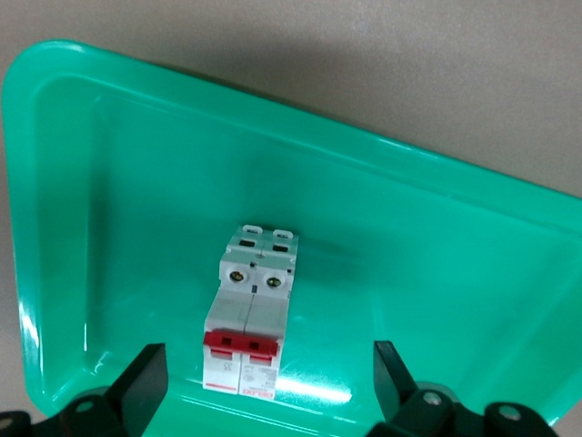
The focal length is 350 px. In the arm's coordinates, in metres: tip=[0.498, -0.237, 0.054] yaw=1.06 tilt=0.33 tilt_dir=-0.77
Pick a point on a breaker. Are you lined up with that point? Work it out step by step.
Breaker: pixel (245, 325)
Going straight down, the gripper lands at: (269, 348)
Gap right in the picture ≈ -0.009 m
Gap up in the picture ≈ 0.017 m
Picture right, in the arm's axes = (cos(yaw), sin(yaw)) = (cos(1.06), sin(1.06)) = (0.489, 0.872)
Picture up, in the arm's axes = (-sin(yaw), cos(yaw)) = (-0.872, 0.489)
Move = gap right × picture right + gap up × picture up = -0.009 × (0.489, 0.872) + 0.017 × (-0.872, 0.489) = (-0.019, 0.000) m
Target = tip + move = (0.498, -0.237) + (-0.019, 0.000) = (0.479, -0.237) m
Distance to move = √((-0.019)² + 0.000²) = 0.019 m
Lined up (within 0.02 m)? 0.019 < 0.02, so yes
